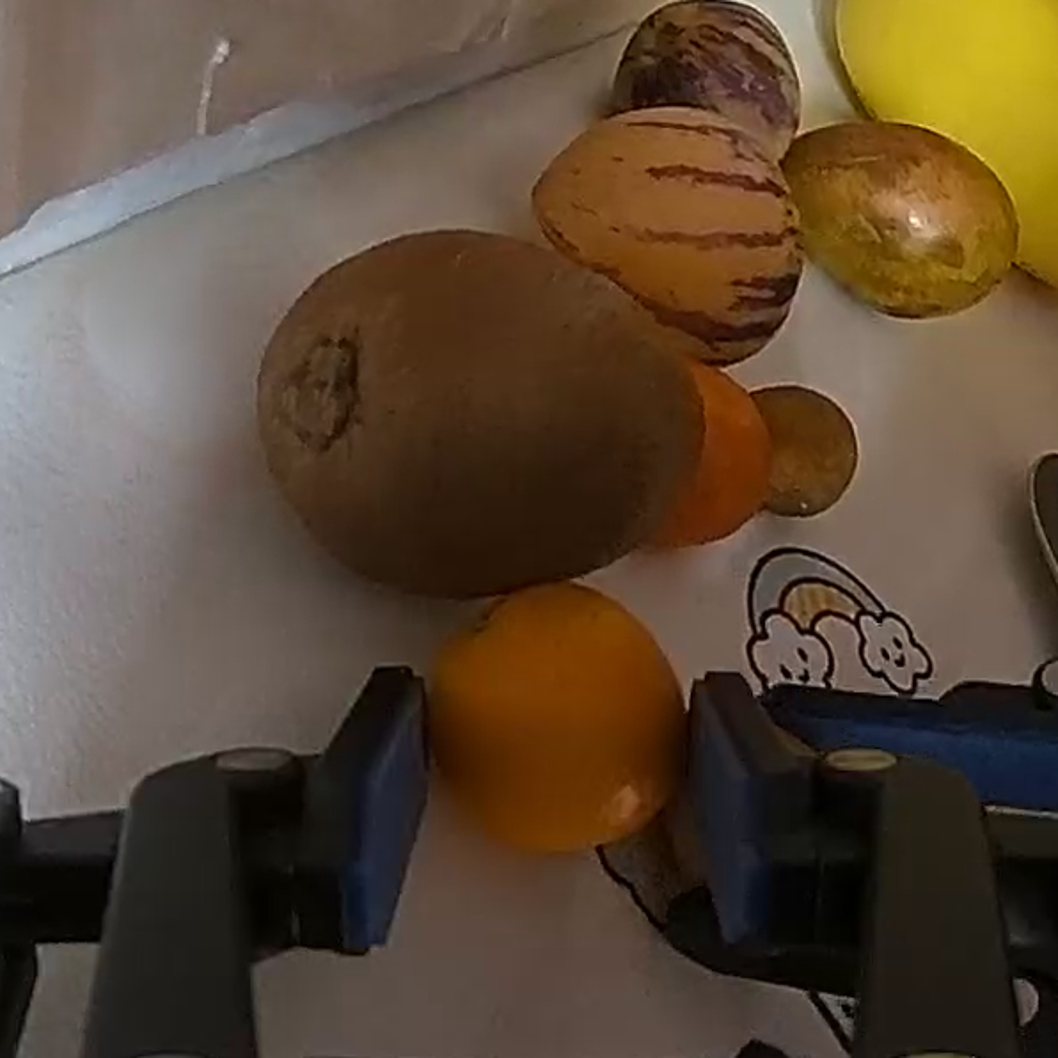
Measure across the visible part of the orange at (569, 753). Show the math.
True size ≈ 3.2 cm
Opposite edges: (514, 596), (603, 847)
Size in the image = √((603 - 514)² + (847 - 596)²) = 266 px
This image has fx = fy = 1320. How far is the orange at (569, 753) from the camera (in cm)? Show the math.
Depth = focal length × true size / size in the image = 1320 × 3.2 / 266 = 15.9 cm
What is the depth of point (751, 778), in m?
0.111
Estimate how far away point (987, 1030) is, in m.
0.062
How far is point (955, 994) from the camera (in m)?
0.067
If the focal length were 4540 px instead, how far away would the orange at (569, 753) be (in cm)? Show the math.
Depth = focal length × true size / size in the image = 4540 × 3.2 / 266 = 54.6 cm
